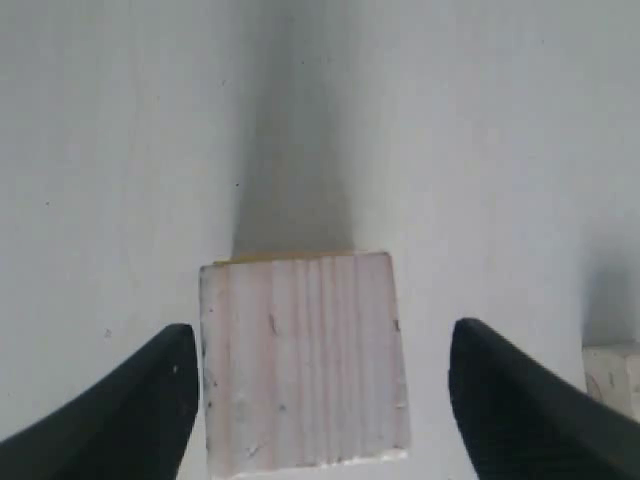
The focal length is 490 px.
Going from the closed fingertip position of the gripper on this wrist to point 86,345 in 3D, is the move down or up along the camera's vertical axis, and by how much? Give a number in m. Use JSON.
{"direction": "down", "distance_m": 0.041}

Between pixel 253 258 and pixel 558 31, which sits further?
pixel 558 31

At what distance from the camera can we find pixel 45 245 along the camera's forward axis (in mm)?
304

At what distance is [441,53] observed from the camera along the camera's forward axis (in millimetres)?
347

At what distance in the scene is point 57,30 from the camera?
32.3 centimetres

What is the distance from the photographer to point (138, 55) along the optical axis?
1.070 ft

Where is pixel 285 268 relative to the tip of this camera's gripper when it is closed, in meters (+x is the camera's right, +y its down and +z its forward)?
(-0.010, -0.021, 0.006)

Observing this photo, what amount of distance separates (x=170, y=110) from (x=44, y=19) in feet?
0.330

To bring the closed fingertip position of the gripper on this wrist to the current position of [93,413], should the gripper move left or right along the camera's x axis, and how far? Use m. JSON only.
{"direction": "left", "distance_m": 0.037}

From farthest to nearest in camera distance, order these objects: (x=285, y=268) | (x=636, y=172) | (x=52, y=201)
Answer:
(x=636, y=172) > (x=52, y=201) > (x=285, y=268)

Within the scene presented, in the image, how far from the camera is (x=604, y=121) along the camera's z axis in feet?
1.152

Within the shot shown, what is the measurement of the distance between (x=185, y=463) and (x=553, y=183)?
29.8 centimetres

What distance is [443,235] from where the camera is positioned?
32.9 cm

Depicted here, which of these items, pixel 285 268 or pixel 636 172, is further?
pixel 636 172

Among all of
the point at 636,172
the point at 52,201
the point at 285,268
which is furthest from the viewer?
the point at 636,172

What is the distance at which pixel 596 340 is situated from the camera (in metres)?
0.329

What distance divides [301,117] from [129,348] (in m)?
0.182

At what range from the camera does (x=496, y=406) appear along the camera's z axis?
0.313ft

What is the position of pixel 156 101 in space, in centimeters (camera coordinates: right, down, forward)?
(-10.6, -7.8, 32.3)

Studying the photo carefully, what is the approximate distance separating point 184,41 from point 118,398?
0.294m

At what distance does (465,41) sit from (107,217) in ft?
0.883

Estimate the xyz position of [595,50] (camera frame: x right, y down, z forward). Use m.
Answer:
(0.199, -0.122, 0.358)

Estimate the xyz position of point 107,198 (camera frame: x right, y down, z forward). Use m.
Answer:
(-0.133, -0.014, 0.311)

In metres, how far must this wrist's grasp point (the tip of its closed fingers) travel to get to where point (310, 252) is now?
0.199

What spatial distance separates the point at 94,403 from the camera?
0.082 m

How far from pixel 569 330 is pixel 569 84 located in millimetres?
171

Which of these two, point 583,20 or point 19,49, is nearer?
point 19,49
